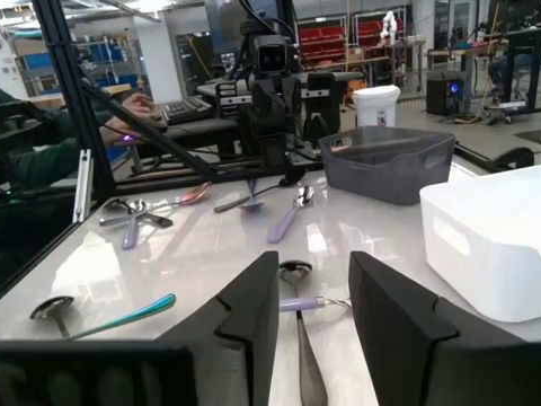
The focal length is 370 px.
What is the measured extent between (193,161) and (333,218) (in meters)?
0.336

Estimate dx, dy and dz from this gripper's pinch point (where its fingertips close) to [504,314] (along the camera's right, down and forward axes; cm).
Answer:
(18.1, 7.3, 18.9)

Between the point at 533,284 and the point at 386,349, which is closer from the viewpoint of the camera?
the point at 386,349

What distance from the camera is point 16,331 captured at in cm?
38.8

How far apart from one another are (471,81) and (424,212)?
390.6 centimetres

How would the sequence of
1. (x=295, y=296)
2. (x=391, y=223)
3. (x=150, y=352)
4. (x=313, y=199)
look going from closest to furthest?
1. (x=150, y=352)
2. (x=295, y=296)
3. (x=391, y=223)
4. (x=313, y=199)

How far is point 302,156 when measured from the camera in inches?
30.33

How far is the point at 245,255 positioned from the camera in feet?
1.544

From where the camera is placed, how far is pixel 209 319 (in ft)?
0.216

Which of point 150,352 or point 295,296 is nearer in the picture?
point 150,352

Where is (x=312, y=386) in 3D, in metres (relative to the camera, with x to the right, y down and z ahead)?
(0.032, 0.136, 0.269)

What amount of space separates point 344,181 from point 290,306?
1.057ft

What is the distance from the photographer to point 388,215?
0.517m

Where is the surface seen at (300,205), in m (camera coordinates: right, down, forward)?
(0.049, 0.005, 0.590)

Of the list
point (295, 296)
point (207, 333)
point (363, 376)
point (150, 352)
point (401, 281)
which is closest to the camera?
point (150, 352)

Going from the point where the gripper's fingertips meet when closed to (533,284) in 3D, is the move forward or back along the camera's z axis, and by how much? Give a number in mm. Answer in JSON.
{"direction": "forward", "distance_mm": 171}

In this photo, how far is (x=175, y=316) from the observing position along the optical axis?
1.224 feet

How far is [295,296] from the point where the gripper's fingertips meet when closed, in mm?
278

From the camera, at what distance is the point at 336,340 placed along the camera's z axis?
310mm

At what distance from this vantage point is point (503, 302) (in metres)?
0.293

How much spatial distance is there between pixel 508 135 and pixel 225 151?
9.560 feet

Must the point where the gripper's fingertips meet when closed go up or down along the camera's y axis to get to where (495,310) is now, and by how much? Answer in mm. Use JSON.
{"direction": "down", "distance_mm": 71}

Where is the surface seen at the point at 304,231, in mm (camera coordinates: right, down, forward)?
(48, 40, 509)

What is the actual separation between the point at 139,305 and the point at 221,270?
9.9 cm

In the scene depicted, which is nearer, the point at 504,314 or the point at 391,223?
the point at 504,314

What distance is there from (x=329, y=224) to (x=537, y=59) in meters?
3.972

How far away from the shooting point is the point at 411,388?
2.62 inches
